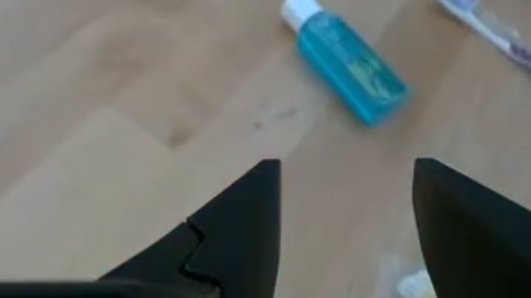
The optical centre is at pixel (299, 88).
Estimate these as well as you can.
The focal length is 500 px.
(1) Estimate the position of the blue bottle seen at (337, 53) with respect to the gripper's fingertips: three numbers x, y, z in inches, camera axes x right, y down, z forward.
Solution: (0.4, -1.5, 6.7)
